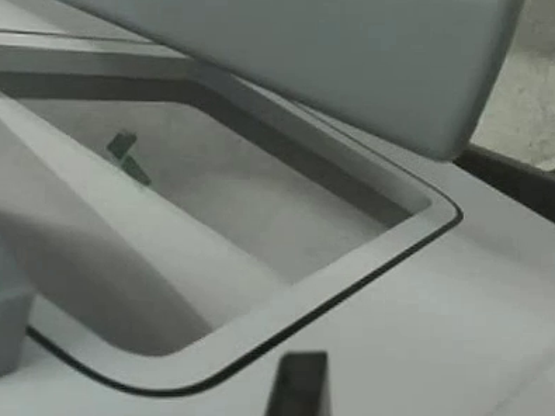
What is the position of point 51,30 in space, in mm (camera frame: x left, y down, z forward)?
(69, -55, 341)

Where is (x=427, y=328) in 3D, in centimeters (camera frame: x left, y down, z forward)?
(-4.0, 3.2, 26.9)

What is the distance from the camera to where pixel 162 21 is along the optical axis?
0.30 m

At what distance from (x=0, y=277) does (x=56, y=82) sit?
17.6 cm

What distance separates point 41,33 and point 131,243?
0.264 feet

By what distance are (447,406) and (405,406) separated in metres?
0.01

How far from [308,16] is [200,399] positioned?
0.400 feet

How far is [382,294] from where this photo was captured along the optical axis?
27.5cm

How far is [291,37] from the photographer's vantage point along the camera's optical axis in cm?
28.2

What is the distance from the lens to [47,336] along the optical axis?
0.20m

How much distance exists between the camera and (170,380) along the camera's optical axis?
0.20 meters

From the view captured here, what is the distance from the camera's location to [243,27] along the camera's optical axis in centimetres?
29.0

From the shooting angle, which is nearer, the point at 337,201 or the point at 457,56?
the point at 457,56

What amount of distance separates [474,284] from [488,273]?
0.050ft

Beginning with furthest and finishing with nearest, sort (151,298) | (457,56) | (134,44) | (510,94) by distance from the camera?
(510,94)
(134,44)
(151,298)
(457,56)

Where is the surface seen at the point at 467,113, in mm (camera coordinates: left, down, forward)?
(-48, -24, 260)

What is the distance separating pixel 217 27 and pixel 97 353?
125 millimetres

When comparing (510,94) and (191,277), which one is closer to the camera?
(191,277)

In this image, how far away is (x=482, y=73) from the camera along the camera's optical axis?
25.8 centimetres

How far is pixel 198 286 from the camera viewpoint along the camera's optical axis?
0.29 metres

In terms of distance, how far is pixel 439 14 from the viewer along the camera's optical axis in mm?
260

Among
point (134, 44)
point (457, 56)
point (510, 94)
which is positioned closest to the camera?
point (457, 56)
